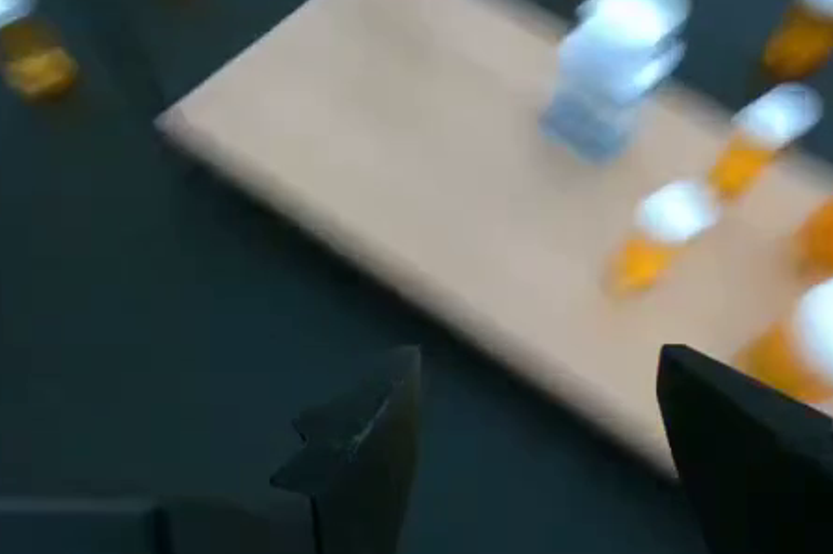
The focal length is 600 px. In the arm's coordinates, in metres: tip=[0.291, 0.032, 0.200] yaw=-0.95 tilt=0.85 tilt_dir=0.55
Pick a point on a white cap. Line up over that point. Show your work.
White cap: at (781, 114)
Where the gripper would land: (470, 504)
Gap right in the picture ≈ 0.142 m
Gap up in the picture ≈ 0.166 m
Picture right, in the arm's axes = (cos(yaw), sin(yaw)) = (cos(-0.95), sin(-0.95)) = (0.582, -0.813)
Picture up, in the arm's axes = (-sin(yaw), cos(yaw)) = (0.813, 0.582)
Move = gap right × picture right + gap up × picture up = 0.142 × (0.582, -0.813) + 0.166 × (0.813, 0.582) = (0.218, -0.019) m
New position = tip + move = (0.291, 0.032) + (0.218, -0.019) = (0.509, 0.013) m
Length of the move = √(0.218² + (-0.019)²) = 0.219 m
Lined up before the move (within 0.02 m)? 0.219 ≥ 0.02, so no
